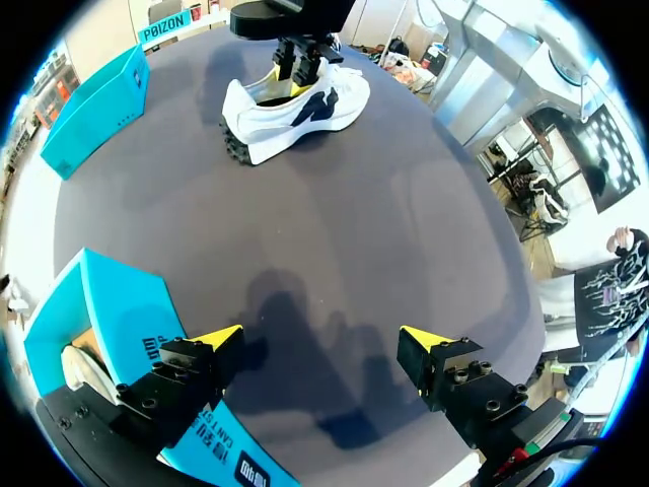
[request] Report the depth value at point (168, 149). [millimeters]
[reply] Maybe 272 mm.
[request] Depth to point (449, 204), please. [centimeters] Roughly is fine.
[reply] 33 cm from the camera.
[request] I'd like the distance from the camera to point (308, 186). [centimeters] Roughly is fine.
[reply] Close to 29 cm.
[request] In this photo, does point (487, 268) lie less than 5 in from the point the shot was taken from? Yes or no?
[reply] No
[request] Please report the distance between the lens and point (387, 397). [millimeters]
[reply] It's about 227 mm away.
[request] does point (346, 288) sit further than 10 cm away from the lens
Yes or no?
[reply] Yes
